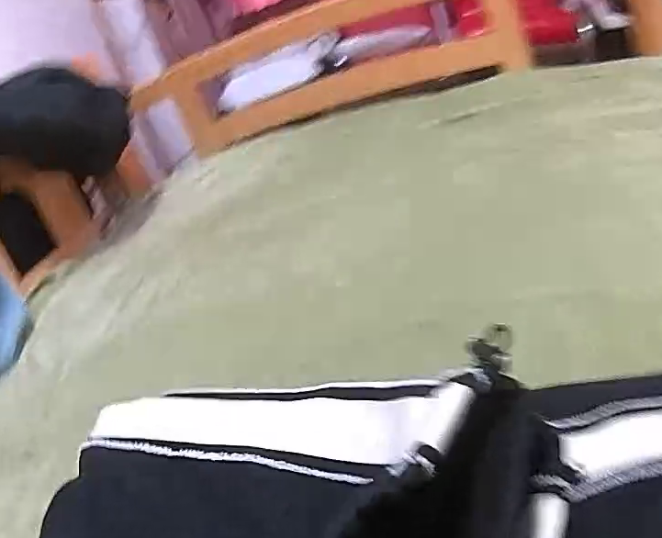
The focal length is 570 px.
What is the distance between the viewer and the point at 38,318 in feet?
2.92

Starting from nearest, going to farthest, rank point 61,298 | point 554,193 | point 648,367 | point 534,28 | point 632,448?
1. point 632,448
2. point 648,367
3. point 554,193
4. point 61,298
5. point 534,28

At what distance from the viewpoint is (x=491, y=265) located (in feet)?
1.45

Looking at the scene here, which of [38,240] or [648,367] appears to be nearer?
[648,367]

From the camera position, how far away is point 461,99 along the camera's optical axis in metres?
0.95

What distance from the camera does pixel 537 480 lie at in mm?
189

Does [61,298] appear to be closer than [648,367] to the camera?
No

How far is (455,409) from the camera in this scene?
195 mm

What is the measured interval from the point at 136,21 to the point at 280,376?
2.69m

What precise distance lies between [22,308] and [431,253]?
0.68 meters

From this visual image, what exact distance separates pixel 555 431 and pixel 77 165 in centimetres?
97.0

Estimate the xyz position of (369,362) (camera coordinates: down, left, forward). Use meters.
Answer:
(0.064, -0.027, 0.386)

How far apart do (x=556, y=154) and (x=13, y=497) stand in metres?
0.67

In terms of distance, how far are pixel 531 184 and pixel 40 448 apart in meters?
0.56

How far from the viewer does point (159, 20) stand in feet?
8.30

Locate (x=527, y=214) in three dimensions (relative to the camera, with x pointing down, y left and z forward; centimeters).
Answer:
(-5.6, -17.7, 50.2)

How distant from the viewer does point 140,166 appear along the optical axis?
4.329ft

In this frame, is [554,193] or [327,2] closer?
[554,193]

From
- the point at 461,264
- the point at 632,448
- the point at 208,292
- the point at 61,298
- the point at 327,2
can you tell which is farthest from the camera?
the point at 327,2

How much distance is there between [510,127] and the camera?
2.484ft

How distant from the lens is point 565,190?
20.59 inches

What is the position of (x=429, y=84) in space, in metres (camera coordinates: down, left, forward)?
(-0.379, -0.181, 1.095)

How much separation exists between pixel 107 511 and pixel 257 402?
10.0 centimetres
